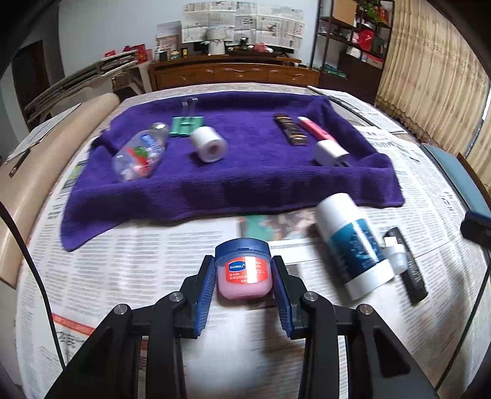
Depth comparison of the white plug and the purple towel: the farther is the white plug.
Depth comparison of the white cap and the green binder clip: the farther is the green binder clip.
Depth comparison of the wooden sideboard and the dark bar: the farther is the wooden sideboard.
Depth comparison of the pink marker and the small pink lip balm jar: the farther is the pink marker.
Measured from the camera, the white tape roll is 18 centimeters away.
